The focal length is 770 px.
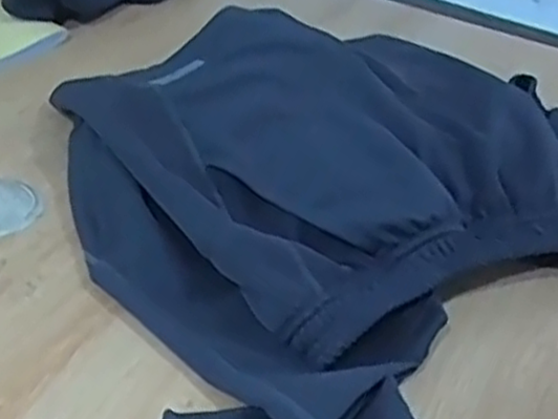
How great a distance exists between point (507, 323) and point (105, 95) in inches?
13.53

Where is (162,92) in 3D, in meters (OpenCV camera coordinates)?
(-0.095, -0.095, 0.619)

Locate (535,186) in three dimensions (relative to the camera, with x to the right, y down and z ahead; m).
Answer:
(0.192, -0.018, 0.591)

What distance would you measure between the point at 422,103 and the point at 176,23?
0.401m

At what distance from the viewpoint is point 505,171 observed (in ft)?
1.909

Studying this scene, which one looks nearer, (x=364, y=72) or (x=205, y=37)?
(x=364, y=72)

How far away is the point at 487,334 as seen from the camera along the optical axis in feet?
1.724

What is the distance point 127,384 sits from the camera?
46.1 cm

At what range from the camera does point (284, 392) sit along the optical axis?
1.465 feet

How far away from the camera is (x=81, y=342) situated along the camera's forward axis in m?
0.487

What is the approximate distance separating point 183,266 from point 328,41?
0.935 feet

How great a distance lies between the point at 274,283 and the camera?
19.57 inches

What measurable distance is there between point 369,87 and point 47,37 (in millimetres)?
357

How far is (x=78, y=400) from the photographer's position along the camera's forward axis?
17.71 inches

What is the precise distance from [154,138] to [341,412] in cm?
24.9

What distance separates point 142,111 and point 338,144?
0.154m

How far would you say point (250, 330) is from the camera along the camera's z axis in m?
0.485

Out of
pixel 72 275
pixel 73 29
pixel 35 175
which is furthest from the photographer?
pixel 73 29

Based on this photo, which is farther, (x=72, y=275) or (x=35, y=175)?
(x=35, y=175)

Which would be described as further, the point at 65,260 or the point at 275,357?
the point at 65,260

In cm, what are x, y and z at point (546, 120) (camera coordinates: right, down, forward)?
(22.7, -7.7, 66.3)

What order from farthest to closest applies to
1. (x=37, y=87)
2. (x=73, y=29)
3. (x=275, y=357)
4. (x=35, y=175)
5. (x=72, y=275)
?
(x=73, y=29) → (x=37, y=87) → (x=35, y=175) → (x=72, y=275) → (x=275, y=357)

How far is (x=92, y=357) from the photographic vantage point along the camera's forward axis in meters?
0.478
